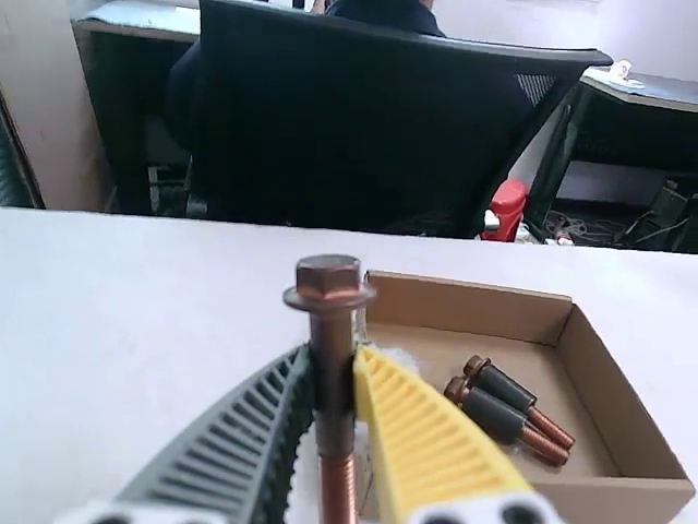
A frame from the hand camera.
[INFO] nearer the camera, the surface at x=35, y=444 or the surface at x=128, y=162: The surface at x=35, y=444.
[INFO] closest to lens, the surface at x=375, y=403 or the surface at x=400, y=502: The surface at x=400, y=502.
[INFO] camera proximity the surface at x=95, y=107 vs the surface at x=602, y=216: The surface at x=95, y=107.
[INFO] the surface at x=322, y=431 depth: 11.8 centimetres.
